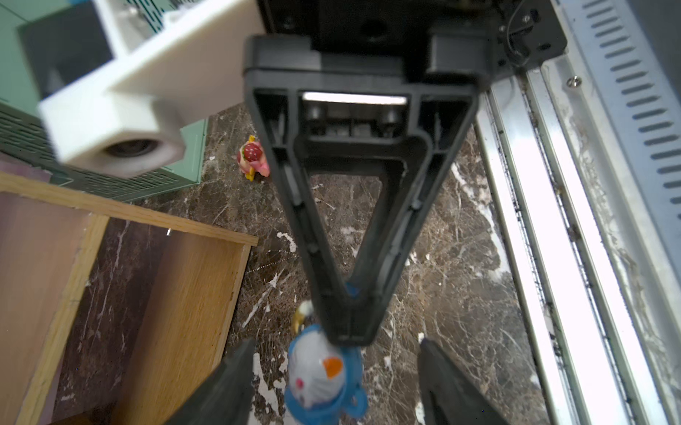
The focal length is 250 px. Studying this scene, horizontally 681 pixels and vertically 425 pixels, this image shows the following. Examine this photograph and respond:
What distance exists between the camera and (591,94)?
22.0cm

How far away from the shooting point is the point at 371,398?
0.232 meters

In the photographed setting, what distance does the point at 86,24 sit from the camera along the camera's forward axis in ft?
0.252

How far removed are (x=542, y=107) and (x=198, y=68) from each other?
282 millimetres

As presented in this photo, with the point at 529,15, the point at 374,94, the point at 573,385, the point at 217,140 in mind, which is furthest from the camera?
the point at 217,140

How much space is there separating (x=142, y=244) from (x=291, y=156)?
1.557 ft

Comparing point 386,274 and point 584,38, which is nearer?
point 386,274

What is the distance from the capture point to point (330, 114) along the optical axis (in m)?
0.072

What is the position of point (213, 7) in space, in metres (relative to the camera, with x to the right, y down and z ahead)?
(-0.038, -0.057, 0.072)

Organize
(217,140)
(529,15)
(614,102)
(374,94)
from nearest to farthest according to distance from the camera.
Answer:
(374,94) → (614,102) → (529,15) → (217,140)

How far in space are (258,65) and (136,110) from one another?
1.97 inches

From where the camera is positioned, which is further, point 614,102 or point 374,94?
point 614,102

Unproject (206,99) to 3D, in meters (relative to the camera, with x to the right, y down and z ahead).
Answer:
(-0.054, -0.042, 0.098)

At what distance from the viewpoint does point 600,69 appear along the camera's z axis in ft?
0.728

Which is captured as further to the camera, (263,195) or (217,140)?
(217,140)

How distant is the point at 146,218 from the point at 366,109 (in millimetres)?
211

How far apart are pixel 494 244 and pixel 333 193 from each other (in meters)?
0.170

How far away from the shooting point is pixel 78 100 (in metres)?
0.076

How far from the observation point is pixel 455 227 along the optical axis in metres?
0.238

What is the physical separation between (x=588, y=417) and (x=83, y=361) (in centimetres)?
65.4

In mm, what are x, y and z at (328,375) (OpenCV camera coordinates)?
(-4, 51, 82)

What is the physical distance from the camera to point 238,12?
0.241 ft

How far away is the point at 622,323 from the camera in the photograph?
0.601 ft
